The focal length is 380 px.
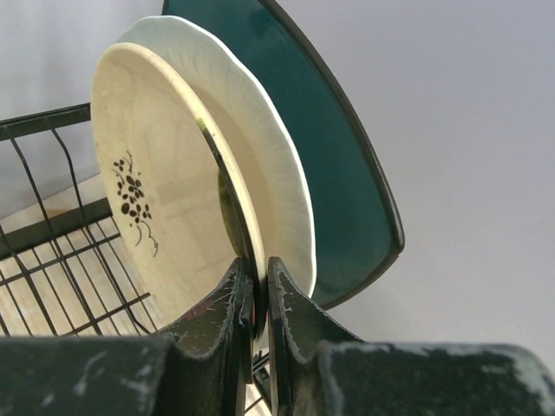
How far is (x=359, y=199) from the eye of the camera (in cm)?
14.6

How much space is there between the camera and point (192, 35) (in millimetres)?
153

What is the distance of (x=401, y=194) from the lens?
0.31m

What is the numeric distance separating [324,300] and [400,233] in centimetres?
6.5

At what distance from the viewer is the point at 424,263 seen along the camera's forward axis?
1.089 ft

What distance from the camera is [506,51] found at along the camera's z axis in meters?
0.22

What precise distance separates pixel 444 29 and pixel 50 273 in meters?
0.43

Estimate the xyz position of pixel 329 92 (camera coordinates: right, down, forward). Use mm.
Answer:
(20, -44, 142)

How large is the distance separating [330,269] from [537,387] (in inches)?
5.60

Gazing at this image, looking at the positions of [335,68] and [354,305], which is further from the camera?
[354,305]

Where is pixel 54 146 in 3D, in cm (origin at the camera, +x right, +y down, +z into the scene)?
(-23.8, -6.6, 39.2)

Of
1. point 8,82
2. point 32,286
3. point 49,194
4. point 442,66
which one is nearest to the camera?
point 442,66

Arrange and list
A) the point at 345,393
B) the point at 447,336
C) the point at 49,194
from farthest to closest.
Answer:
the point at 49,194, the point at 447,336, the point at 345,393

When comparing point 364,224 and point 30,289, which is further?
point 30,289

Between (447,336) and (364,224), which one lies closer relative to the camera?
(364,224)

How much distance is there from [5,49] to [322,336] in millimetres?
321

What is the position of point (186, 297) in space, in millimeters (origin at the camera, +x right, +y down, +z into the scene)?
(-53, 53, 218)

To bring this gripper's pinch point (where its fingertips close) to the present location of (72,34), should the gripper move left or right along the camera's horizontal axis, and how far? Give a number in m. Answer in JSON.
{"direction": "left", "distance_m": 0.159}

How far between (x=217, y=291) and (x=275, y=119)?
0.07 meters

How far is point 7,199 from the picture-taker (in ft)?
1.31

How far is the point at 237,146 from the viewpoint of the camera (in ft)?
0.53

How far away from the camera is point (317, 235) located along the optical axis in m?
0.17

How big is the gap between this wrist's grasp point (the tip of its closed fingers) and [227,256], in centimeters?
5.2

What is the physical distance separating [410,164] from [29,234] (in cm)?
38.1

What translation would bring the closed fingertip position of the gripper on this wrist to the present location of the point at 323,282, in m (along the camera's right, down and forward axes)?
(0.030, 0.014, 0.033)

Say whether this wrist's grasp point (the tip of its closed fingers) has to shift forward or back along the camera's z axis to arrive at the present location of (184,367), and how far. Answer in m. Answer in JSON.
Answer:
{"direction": "back", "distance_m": 0.115}

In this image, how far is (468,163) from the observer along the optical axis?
0.861 feet
